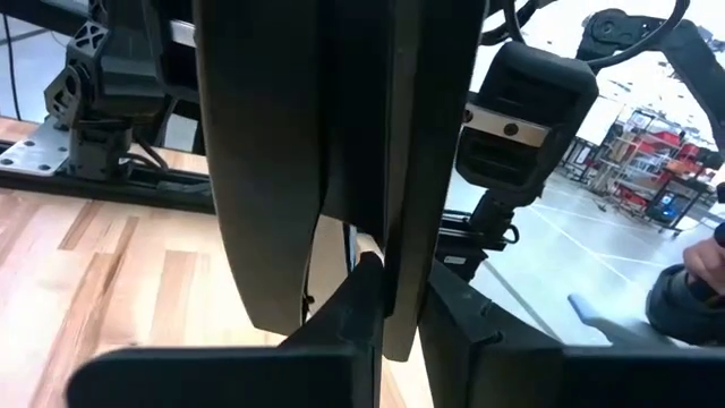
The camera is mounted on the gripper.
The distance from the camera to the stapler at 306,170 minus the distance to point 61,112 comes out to -11 inches.
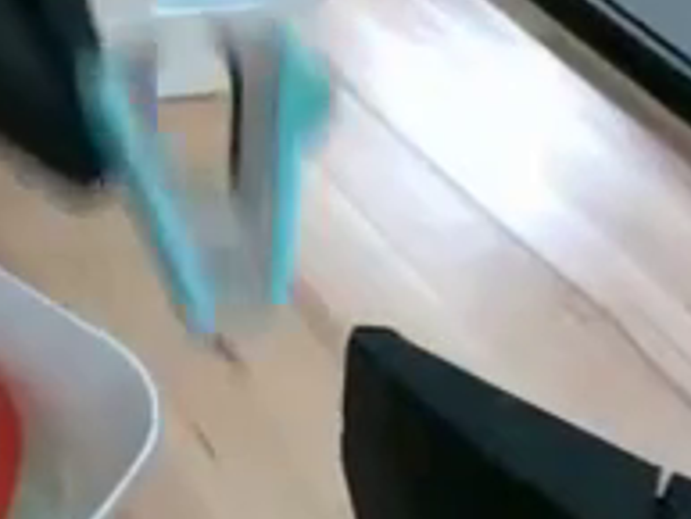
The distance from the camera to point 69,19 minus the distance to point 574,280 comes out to -11 inches.
